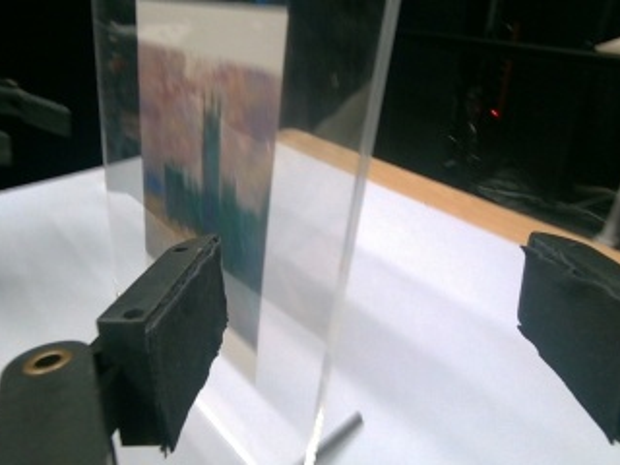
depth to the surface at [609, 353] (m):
0.07
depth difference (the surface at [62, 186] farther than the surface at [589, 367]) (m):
0.50
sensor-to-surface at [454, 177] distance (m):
1.92
